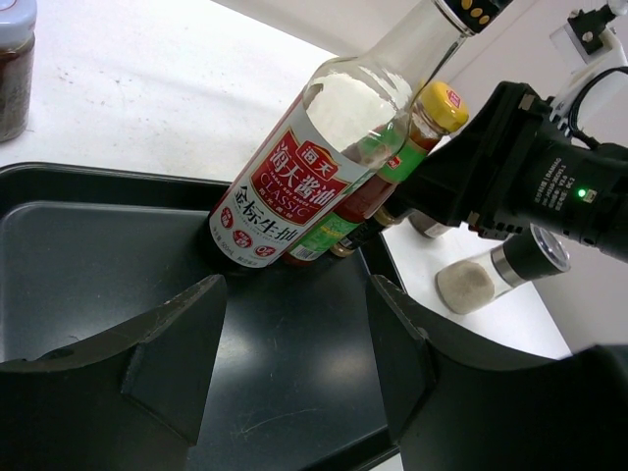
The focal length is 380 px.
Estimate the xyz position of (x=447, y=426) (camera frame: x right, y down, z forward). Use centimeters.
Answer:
(2.3, 3.1, 6.3)

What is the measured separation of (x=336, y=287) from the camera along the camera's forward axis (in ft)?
1.220

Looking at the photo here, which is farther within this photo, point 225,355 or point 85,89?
point 85,89

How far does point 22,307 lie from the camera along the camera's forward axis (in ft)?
0.708

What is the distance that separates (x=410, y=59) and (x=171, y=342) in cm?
16.6

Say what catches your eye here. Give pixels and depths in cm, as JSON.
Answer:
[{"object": "tray", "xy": [89, 266], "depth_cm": 24.8}, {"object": "sauce bottle", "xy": [295, 167], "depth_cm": 21.4}]

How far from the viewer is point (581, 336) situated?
643mm

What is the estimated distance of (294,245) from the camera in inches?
12.92

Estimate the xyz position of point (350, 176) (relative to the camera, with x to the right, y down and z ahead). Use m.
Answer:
(0.024, -0.036, 0.213)

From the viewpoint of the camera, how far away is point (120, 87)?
338 mm

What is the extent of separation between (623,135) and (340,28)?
0.495m

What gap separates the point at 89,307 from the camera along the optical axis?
9.31 inches

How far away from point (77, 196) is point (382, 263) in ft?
0.934

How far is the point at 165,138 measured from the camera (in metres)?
0.339

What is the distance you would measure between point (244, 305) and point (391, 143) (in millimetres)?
169

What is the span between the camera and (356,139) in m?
0.200

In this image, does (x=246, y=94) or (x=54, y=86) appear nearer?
(x=54, y=86)

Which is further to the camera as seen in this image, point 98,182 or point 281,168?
point 98,182
